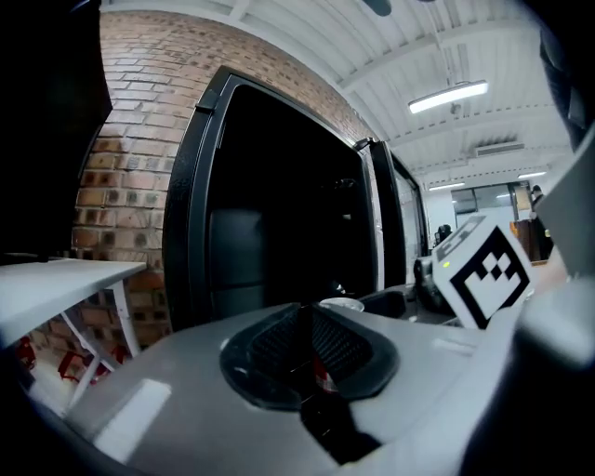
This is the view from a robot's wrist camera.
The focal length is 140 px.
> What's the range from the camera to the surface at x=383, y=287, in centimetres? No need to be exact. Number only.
29
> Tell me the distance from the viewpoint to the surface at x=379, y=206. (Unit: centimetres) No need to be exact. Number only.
30
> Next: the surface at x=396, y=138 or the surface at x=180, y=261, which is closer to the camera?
surface at x=180, y=261
